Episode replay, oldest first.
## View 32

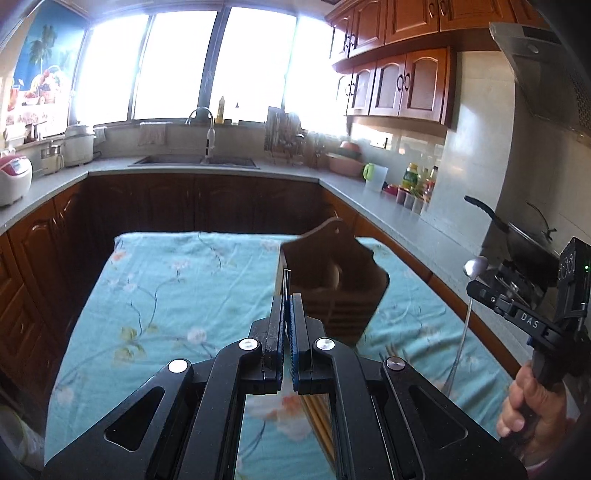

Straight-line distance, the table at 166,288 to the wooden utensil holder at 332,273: 29.8 cm.
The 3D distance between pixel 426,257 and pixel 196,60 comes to 206.8 cm.
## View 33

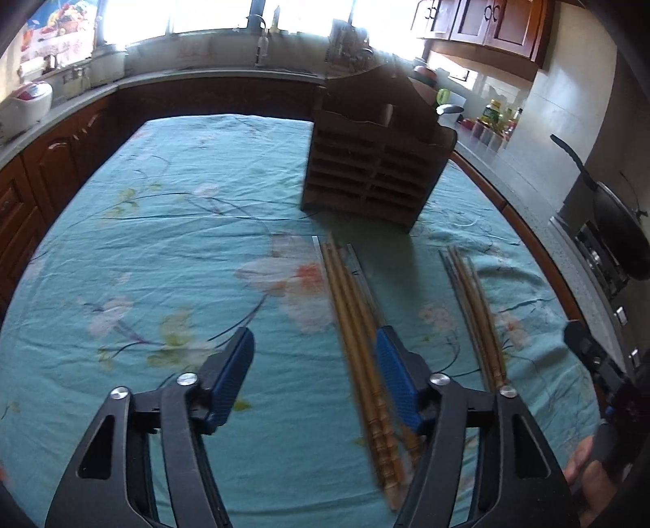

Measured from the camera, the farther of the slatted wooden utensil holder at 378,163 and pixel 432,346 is the slatted wooden utensil holder at 378,163.
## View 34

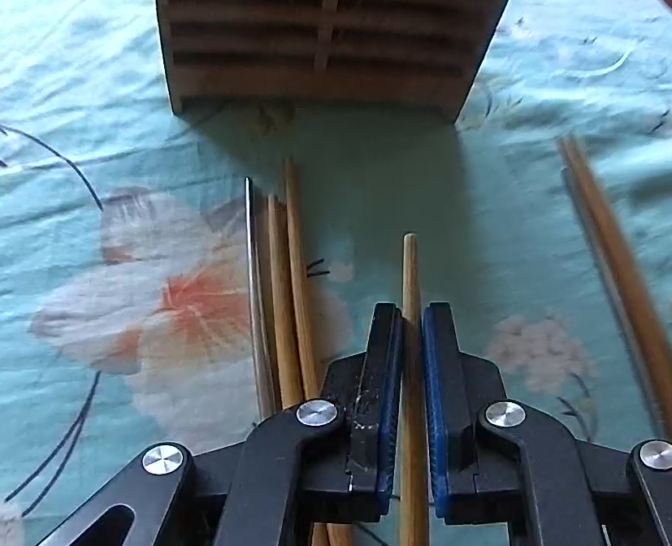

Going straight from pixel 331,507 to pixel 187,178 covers 15.9 cm.
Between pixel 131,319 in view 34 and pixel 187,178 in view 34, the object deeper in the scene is pixel 187,178 in view 34.
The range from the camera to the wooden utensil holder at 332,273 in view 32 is 29.1 cm.
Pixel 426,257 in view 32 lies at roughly 57.4 cm from the camera.
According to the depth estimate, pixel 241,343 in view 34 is 17.0 cm from the camera.
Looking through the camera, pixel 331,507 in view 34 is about 7.2 cm away.
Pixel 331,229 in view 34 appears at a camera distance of 19.6 cm.
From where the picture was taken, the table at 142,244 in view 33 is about 20.2 cm away.
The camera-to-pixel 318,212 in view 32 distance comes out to 130.3 cm.
